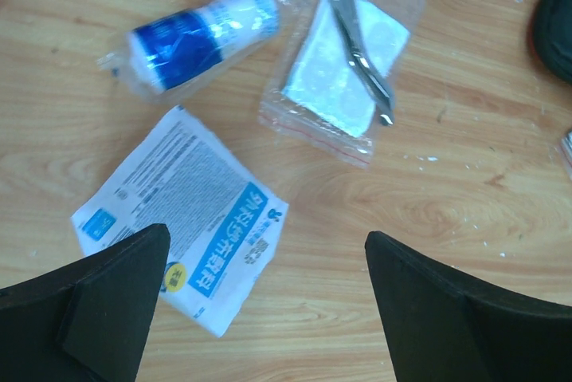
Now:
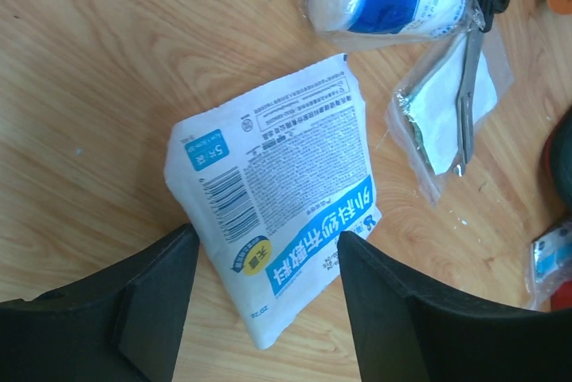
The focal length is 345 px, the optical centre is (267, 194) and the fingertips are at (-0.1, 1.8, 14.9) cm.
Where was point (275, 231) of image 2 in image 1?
[183, 254]
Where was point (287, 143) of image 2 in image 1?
[162, 191]
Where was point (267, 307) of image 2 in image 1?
[204, 308]
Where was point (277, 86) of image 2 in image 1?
[133, 158]
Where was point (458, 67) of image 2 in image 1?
[335, 30]
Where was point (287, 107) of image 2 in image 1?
[149, 167]
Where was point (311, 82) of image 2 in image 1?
[157, 142]
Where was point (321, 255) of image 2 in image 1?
[239, 255]
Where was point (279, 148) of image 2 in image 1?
[157, 197]
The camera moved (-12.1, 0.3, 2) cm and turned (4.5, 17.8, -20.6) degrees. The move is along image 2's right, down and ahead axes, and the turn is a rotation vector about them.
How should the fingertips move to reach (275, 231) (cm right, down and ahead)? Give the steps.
Match in image 1: (183, 254)
Lens distortion: small
Corrected for the turn = (183, 254) rotated by (-4.5, -17.8, 20.6) degrees = (31, 233)
Parallax in x = 31 - 275 = -244 px
Pixels from centre = 31 - 267 = -236 px
Depth = (focal length × move right - pixels from centre × move ahead) / parallax = (345 × (-12.1) - (-236) × 2) / (-244) = (-4174.5 - (-472)) / (-244) = -3702.5 / (-244) = 15.2 cm
Right of the camera = (x - centre x) × depth / focal length = (275 - 267) × 15.2 / 345 = 0.4 cm
Down from the camera = (y - centre y) × depth / focal length = (231 - 194) × 15.2 / 345 = 1.6 cm
From the fingertips = (right, down, depth) - fingertips = (0.4, 1.6, 15.2) - (-0.1, 1.8, 14.9) = (0.5, -0.2, 0.3) cm
Between the fingers? yes
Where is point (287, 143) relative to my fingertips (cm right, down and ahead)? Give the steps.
Match in image 1: (162, 191)
Lens distortion: small
Corrected for the turn = (162, 191) rotated by (-4.5, -17.8, 20.6) degrees = (35, 156)
Parallax in x = 35 - 287 = -252 px
Pixels from centre = 35 - 267 = -232 px
Depth = (focal length × move right - pixels from centre × move ahead) / parallax = (345 × (-12.1) - (-232) × 2) / (-252) = (-4174.5 - (-464)) / (-252) = -3710.5 / (-252) = 14.7 cm
Right of the camera = (x - centre x) × depth / focal length = (287 - 267) × 14.7 / 345 = 0.9 cm
Down from the camera = (y - centre y) × depth / focal length = (143 - 194) × 14.7 / 345 = -2.2 cm
From the fingertips = (right, down, depth) - fingertips = (0.9, -2.2, 14.7) - (-0.1, 1.8, 14.9) = (1.0, -4.0, -0.2) cm
Between the fingers? no
